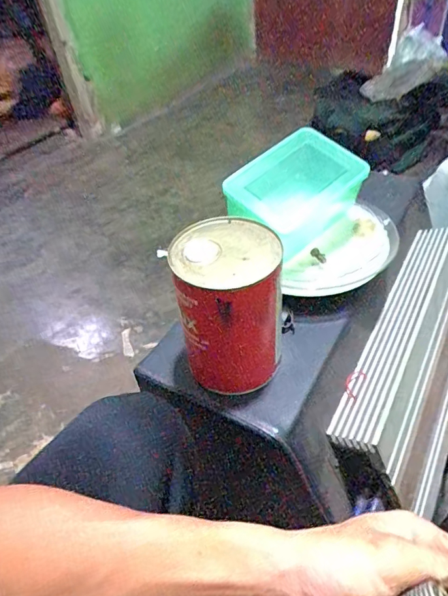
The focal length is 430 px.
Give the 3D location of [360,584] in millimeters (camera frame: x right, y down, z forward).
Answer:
(67, 141, 212)

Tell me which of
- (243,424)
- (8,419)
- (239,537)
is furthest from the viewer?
(8,419)

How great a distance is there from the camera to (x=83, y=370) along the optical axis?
100.1cm

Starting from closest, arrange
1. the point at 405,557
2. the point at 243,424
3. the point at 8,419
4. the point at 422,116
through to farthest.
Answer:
the point at 405,557
the point at 243,424
the point at 8,419
the point at 422,116

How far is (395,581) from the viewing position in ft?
0.687

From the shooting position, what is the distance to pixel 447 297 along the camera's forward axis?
1.994 ft

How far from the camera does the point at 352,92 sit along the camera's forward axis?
4.416ft

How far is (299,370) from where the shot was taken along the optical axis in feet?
1.484

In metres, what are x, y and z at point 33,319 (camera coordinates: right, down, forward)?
(-0.516, 0.059, 1.169)

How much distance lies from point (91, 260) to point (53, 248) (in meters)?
0.229

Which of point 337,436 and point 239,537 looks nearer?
point 239,537

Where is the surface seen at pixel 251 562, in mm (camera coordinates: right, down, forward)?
(15, 148, 240)

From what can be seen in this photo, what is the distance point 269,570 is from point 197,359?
20.5 cm

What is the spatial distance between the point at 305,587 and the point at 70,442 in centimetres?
22.5

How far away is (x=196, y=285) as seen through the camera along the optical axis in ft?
1.142

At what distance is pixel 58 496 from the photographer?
298mm

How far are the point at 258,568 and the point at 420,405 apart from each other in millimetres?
359

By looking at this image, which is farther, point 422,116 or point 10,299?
point 422,116

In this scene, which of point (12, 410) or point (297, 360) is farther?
point (12, 410)

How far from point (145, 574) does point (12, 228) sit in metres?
1.575

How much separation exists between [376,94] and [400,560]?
1407mm

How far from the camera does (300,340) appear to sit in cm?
48.2

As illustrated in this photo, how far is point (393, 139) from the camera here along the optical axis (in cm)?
138.9
